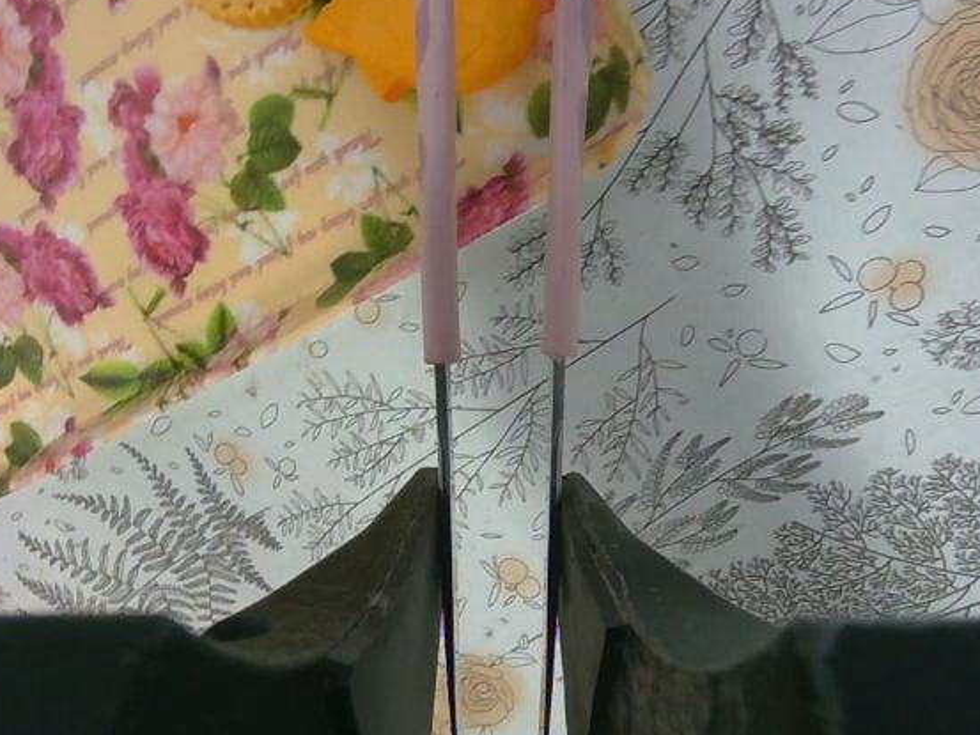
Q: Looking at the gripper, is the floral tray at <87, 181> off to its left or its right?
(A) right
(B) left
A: B
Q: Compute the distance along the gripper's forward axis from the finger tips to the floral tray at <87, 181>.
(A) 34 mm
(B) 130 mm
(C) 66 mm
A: B
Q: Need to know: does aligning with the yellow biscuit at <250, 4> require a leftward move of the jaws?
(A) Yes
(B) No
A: A
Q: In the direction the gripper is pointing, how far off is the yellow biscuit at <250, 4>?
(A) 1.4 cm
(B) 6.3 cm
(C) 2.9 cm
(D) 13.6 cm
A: D
